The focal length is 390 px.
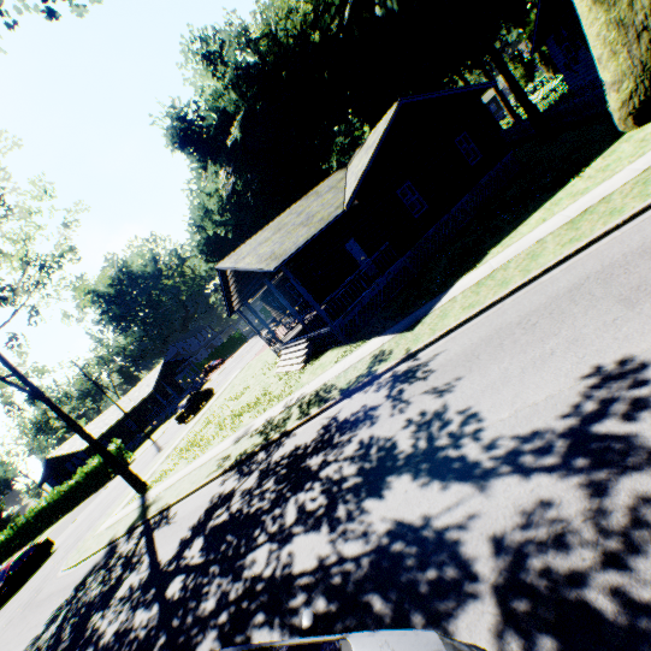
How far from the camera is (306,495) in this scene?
8.24 metres

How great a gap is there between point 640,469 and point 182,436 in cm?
2889

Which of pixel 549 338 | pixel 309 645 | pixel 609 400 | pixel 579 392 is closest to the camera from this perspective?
pixel 309 645

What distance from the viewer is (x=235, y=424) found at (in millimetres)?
19168

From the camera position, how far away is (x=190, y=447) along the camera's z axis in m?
22.4

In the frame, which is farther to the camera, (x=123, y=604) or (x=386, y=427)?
(x=123, y=604)

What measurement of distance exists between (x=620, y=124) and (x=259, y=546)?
56.7 ft

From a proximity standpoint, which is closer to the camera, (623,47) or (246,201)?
(623,47)

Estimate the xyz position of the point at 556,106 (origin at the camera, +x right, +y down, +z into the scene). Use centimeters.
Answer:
(1323, -1252, 2346)

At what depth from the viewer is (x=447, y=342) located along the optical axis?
9907 millimetres

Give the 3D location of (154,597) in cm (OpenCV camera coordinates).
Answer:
(-427, 680, 910)

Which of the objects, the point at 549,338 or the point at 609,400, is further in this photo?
the point at 549,338

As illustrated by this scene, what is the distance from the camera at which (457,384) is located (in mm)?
7820

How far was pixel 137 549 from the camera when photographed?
1330cm

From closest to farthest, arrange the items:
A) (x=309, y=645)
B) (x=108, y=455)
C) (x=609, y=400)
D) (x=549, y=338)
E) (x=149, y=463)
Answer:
(x=309, y=645)
(x=609, y=400)
(x=549, y=338)
(x=108, y=455)
(x=149, y=463)

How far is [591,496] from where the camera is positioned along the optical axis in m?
4.11

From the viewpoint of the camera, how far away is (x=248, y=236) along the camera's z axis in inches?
1464

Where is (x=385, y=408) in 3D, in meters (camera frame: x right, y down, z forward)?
(1.42, 1.99, 9.13)

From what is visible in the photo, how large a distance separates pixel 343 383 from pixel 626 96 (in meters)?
13.0

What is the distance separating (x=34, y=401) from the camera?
22393mm

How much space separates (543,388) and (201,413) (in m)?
29.5

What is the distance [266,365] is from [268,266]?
14.3 metres

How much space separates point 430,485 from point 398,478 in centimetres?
77
